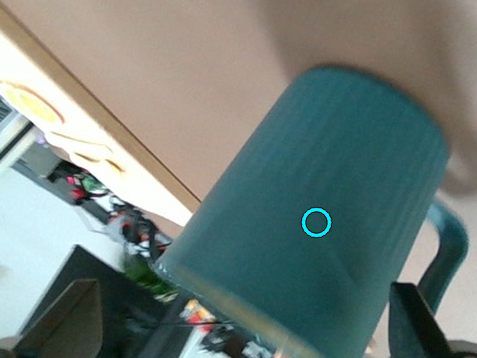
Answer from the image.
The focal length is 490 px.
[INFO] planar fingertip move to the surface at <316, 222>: Right by 0.024 m / up by 0.032 m.
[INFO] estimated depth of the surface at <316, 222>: 0.157 m.
